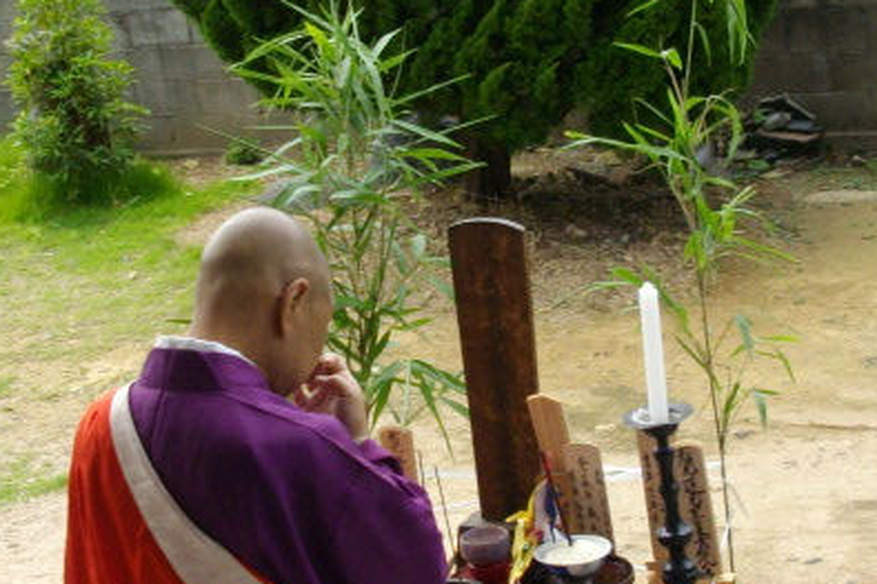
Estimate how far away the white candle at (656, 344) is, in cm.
357.6
